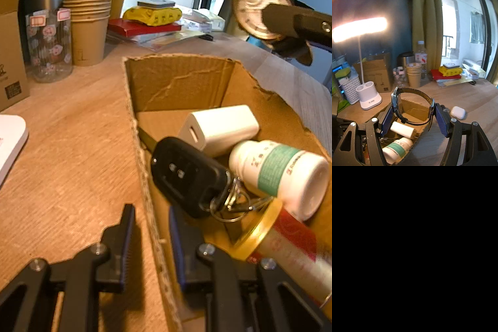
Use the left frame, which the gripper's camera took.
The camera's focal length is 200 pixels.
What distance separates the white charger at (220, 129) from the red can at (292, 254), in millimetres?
94 mm
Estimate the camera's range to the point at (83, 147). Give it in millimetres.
169 mm
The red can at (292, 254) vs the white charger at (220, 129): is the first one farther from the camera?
no
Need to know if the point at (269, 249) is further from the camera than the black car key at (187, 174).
no
